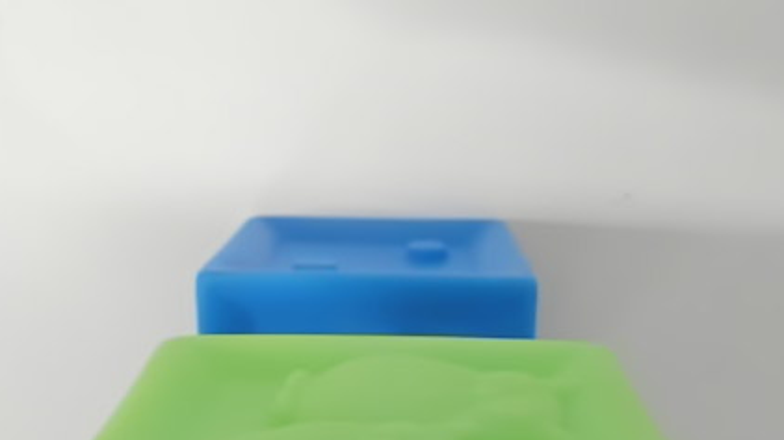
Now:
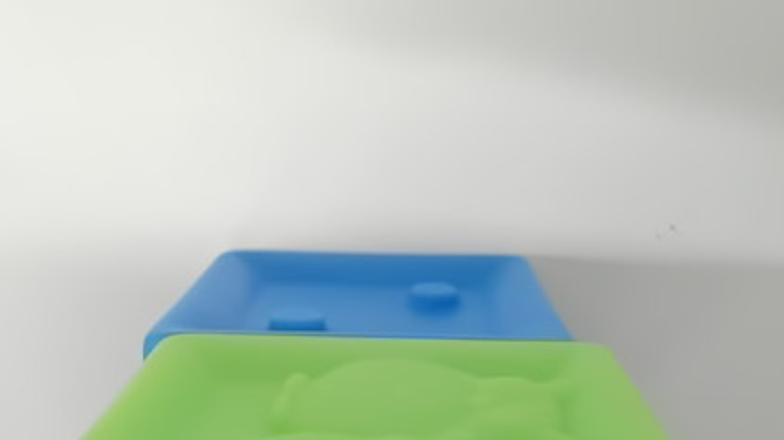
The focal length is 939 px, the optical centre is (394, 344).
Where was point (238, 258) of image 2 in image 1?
[262, 222]
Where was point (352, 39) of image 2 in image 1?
[357, 39]
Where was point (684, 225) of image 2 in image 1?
[637, 194]
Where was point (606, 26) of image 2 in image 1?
[569, 27]
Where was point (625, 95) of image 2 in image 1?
[586, 84]
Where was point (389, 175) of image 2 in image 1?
[389, 152]
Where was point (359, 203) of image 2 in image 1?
[364, 176]
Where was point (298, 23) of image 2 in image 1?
[313, 25]
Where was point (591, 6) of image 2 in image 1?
[557, 10]
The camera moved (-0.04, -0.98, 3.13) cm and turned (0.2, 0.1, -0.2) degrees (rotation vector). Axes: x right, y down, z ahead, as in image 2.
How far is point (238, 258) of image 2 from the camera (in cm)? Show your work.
In image 1: (262, 222)
Lens distortion: small
With the camera's turn undone = (262, 222) rotated by (-0.2, -0.1, 0.2) degrees = (261, 225)
Shift in y = 225 - 258 = -33 px
Pixels from centre = 225 - 344 = -119 px
Depth = (focal length * move down - pixels from centre * move ahead) / shift = (939 * (-0.98) - (-119) * 3.13) / (-33) = (-920.22 - (-372.47)) / (-33) = -547.75 / (-33) = 16.6 cm
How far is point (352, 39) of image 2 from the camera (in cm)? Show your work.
In image 1: (357, 39)
Lens distortion: small
With the camera's turn undone = (357, 39) rotated by (-0.2, -0.1, 0.2) degrees = (356, 42)
Shift in x = 356 - 352 = 4 px, too small to triangulate
Estimated depth: about 15.6 cm
